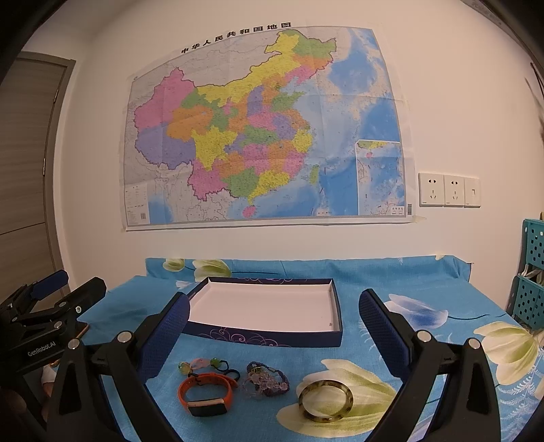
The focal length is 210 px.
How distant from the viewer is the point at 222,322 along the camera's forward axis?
0.347 meters

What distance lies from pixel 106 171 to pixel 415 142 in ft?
3.518

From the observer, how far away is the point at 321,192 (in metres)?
0.489

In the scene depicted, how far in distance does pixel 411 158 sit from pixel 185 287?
0.670 meters

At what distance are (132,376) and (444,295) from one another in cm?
50.8

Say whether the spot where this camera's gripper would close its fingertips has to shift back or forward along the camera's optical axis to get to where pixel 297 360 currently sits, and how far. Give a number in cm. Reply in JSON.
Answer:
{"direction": "forward", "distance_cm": 12.0}

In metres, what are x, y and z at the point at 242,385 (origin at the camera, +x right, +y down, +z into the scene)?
(-0.038, 0.186, 0.207)

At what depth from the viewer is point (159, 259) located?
1.999 ft

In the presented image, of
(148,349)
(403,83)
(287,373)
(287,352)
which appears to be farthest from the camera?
(403,83)

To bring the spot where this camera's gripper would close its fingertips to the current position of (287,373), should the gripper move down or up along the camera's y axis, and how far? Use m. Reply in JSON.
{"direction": "down", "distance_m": 0.142}

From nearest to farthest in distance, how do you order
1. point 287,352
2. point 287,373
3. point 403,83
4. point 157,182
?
point 287,373
point 287,352
point 403,83
point 157,182

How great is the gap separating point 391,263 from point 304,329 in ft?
0.990

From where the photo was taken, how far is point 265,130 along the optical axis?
0.479m

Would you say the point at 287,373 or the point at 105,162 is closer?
the point at 287,373

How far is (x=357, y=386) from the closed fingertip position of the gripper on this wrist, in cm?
18.3

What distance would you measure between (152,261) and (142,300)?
9.15 inches

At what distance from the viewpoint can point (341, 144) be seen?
455 mm

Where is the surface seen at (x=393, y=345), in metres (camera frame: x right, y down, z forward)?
(0.049, 0.045, 0.066)

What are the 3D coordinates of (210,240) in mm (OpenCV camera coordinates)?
(-179, 15, 574)

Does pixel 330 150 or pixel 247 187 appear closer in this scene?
pixel 330 150

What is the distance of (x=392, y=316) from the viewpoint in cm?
7.5

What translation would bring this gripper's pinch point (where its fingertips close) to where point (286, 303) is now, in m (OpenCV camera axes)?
(0.025, 0.101, 0.277)

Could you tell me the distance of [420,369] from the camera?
0.044 m

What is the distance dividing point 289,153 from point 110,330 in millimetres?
561

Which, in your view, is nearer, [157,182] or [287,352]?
[287,352]

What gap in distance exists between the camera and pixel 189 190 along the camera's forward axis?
0.556 meters

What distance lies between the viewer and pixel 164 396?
0.568 feet
